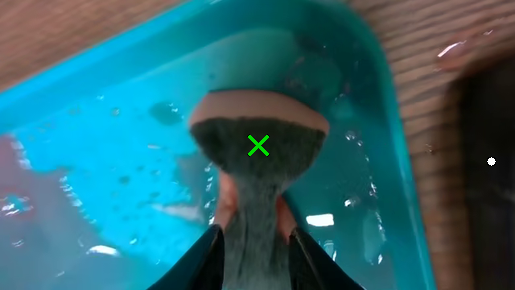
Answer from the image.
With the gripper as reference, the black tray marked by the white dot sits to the right.
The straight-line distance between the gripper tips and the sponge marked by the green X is 34 millimeters.
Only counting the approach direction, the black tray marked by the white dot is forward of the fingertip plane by 22 millimeters.
